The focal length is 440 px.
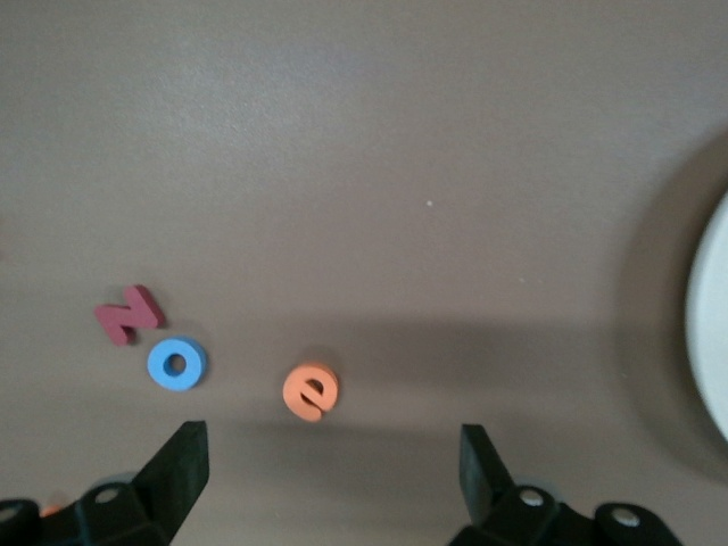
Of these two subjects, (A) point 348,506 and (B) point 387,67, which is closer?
(B) point 387,67

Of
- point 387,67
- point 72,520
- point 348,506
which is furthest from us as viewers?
point 348,506

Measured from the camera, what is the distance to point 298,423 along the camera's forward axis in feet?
0.717

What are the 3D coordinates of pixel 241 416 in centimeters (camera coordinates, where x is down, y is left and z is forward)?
(7.0, 6.2, 21.7)

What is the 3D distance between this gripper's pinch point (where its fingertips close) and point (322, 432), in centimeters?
6.0

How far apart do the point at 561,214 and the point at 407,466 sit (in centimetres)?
14.6

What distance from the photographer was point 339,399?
0.714ft

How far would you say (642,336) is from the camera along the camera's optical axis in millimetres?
216

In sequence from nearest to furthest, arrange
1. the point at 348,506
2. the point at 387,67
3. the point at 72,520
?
the point at 72,520
the point at 387,67
the point at 348,506

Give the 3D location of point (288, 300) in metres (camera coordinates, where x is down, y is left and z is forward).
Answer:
(0.013, 0.038, 0.212)

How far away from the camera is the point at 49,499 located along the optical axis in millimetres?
219

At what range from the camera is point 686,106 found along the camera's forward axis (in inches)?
8.10

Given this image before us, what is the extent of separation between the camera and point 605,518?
9.7 cm

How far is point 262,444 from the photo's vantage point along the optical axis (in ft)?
0.719

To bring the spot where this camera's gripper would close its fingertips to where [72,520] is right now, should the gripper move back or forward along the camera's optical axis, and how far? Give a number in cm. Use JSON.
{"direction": "back", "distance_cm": 6.3}

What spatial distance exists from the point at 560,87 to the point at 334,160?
0.111 m

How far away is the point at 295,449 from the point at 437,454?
0.072 meters

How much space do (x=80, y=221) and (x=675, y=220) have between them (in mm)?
284

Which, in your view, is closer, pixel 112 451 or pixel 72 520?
pixel 72 520

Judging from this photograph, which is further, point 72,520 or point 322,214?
point 322,214

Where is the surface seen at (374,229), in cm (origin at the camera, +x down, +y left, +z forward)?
(-2.2, -0.4, 20.9)

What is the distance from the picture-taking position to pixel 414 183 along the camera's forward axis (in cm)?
20.7

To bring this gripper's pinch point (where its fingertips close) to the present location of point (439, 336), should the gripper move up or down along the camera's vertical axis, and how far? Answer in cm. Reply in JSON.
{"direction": "up", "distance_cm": 3.0}

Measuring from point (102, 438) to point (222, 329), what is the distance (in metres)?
0.082

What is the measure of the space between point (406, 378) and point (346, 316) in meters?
0.043

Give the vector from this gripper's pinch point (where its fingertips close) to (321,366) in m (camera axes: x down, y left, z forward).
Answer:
(-0.015, 0.011, 0.048)

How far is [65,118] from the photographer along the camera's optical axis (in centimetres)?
20.1
